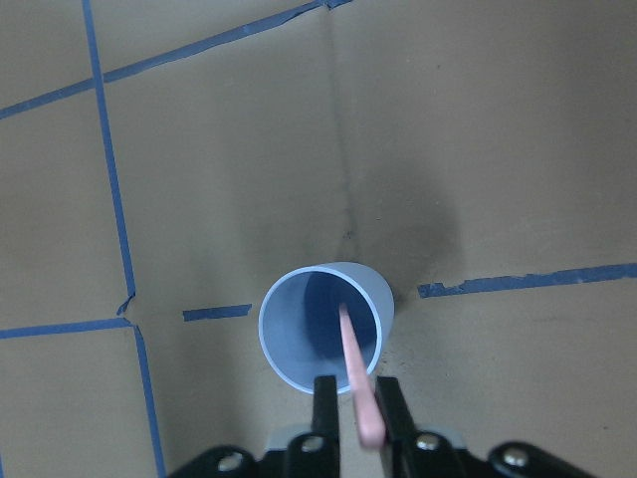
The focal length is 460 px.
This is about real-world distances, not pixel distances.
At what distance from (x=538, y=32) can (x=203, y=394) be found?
40.9 centimetres

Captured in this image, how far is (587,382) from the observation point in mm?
322

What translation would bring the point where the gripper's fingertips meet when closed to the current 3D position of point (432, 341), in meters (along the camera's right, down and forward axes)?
(0.073, 0.022, 0.198)

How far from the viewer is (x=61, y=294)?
1.599 feet

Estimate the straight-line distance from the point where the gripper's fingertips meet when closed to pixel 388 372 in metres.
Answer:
0.22

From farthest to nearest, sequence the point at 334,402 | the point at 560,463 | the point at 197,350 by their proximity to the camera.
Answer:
the point at 197,350
the point at 334,402
the point at 560,463

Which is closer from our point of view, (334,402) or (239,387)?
(334,402)

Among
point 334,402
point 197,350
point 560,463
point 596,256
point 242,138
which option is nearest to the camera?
point 560,463

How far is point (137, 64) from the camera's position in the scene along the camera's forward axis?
433 mm

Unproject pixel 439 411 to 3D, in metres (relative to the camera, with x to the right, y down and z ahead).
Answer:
(0.090, 0.138, 0.360)

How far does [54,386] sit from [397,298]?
15.58 inches

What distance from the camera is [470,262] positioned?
344 millimetres

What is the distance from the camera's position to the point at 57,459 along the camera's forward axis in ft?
1.66

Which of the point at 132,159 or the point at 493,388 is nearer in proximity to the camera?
the point at 493,388

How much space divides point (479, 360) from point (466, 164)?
0.15 metres

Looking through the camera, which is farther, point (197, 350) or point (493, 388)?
point (197, 350)

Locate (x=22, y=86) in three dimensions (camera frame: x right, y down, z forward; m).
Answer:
(-0.321, -0.159, 0.485)

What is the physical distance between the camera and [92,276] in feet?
1.54

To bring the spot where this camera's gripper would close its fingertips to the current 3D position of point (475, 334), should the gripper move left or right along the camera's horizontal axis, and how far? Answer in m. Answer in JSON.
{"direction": "right", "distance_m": 0.103}

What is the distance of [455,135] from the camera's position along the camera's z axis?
34.2 cm

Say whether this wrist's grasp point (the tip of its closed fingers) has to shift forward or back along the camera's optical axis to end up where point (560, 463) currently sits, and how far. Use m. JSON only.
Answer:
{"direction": "back", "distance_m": 0.056}

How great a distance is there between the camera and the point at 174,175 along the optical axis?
1.406ft

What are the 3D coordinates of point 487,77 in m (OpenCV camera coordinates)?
(0.117, -0.115, 0.332)

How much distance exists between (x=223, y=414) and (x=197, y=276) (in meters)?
0.13

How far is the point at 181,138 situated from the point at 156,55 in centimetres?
8.2

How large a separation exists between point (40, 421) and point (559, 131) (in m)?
0.59

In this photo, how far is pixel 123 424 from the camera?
1.542 ft
